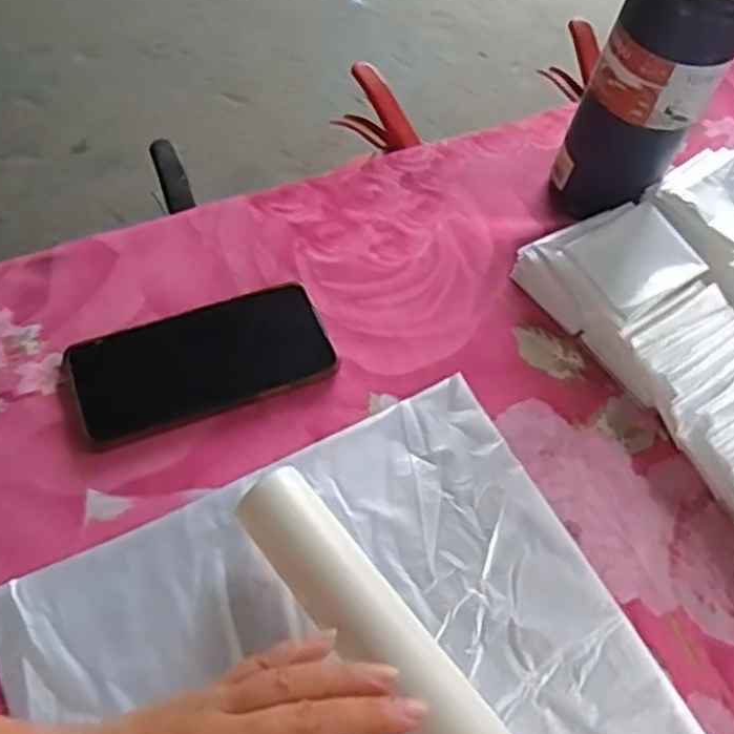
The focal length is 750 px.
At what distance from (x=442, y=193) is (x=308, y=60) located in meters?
1.027

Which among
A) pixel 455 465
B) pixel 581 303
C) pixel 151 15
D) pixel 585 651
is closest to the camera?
pixel 585 651

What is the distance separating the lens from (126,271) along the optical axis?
514 millimetres

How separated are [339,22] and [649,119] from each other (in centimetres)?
125.9

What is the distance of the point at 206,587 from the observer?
405 mm

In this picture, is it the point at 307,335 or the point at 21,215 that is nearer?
the point at 307,335

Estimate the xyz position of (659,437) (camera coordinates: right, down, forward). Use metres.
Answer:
(0.184, 0.044, 0.483)

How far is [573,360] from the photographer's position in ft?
1.664

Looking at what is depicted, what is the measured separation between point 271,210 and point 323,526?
0.270 m

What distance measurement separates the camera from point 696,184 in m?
0.542

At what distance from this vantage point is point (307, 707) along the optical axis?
293 millimetres

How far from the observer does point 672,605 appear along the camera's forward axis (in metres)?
0.432

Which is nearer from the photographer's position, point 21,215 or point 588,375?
point 588,375

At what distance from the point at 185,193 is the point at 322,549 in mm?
374

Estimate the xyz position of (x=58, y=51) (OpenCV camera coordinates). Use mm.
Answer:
(-586, -598, 1373)

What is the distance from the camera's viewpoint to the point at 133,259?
20.44 inches

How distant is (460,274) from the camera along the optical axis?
53.8 cm

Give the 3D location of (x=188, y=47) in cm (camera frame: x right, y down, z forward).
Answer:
(-36.2, -64.9, 147.8)

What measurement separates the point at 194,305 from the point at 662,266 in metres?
0.311

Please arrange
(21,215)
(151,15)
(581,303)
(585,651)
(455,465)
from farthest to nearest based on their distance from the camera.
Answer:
(151,15)
(21,215)
(581,303)
(455,465)
(585,651)

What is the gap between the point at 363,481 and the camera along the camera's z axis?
44.7 centimetres

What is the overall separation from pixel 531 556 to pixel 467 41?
1.474m
